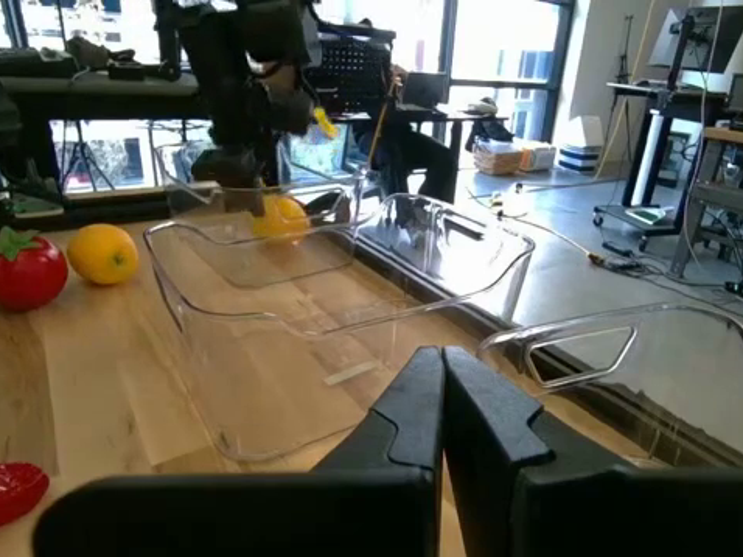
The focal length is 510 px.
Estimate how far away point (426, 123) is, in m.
3.090
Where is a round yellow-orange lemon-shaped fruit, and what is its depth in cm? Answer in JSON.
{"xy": [101, 251], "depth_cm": 48.0}
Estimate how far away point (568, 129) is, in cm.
570.4
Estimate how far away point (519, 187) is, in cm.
491.7
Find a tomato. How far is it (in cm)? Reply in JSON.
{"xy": [19, 266], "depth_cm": 42.1}
